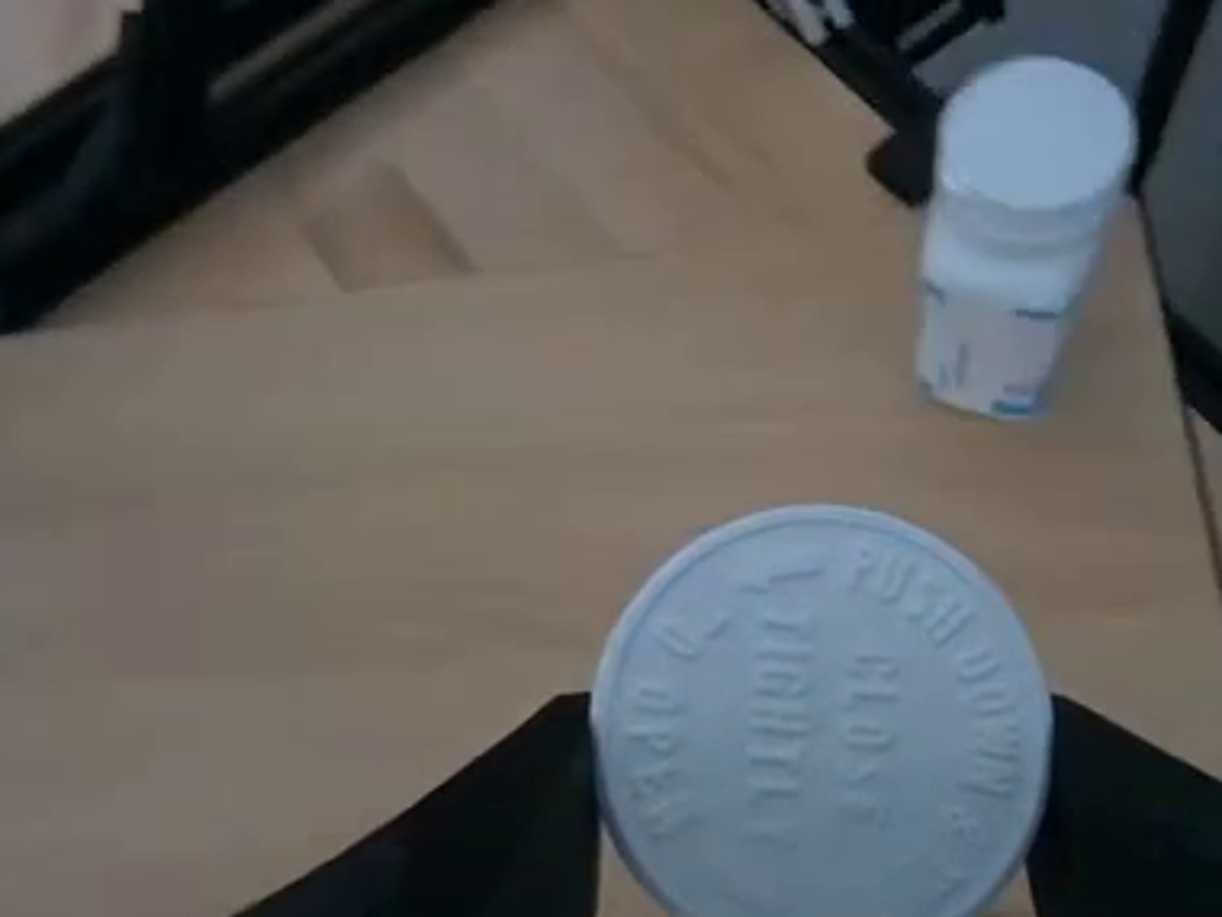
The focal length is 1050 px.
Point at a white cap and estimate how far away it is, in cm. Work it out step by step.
Position in the image: (1037, 117)
Opposite edges: (940, 151), (1133, 151)
Span in pixels = 1133 − 940 = 193 px
Physical span ≈ 3.8 cm
Distance = focal length × physical span / span in pixels = 1050 × 3.8 / 193 = 20.7 cm
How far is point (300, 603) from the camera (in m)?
0.297
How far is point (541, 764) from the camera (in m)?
0.087
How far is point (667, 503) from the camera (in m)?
0.291
